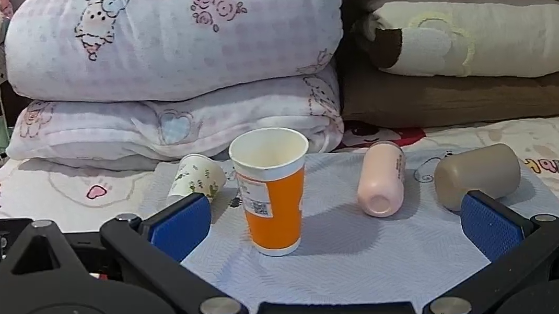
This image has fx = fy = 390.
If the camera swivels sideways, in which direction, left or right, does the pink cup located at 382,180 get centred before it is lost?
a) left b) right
b) right
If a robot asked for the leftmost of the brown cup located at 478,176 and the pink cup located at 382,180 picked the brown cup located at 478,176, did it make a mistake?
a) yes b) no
a) yes
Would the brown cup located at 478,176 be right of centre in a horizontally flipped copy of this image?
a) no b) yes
a) no
